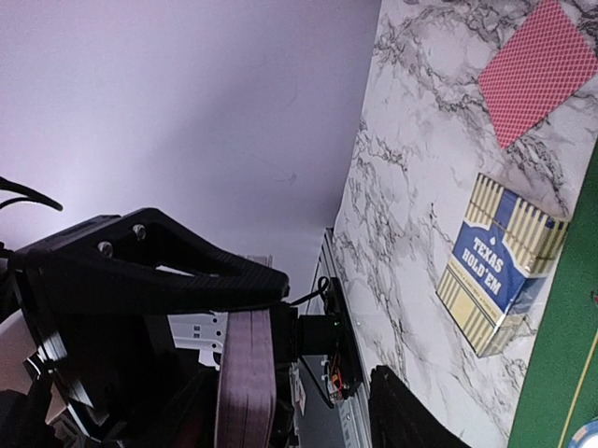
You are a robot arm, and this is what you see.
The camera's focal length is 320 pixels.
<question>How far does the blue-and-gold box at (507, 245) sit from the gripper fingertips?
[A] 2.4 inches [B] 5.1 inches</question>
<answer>[B] 5.1 inches</answer>
